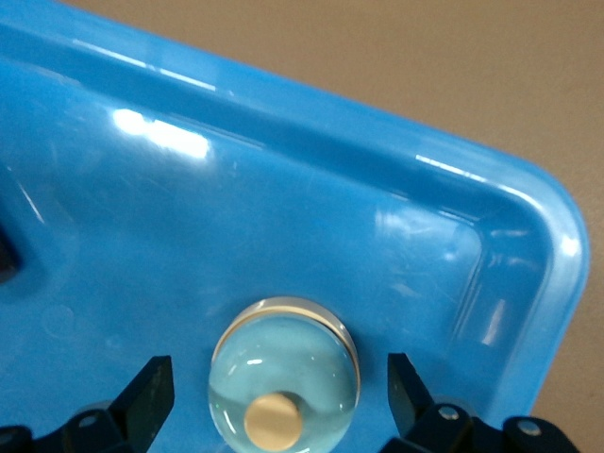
Input: In the actual world, the surface at column 361, row 57 is how far from the surface at column 165, row 424? Reply in plain English.
Output: Best guess: 7.5 inches.
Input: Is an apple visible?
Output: No
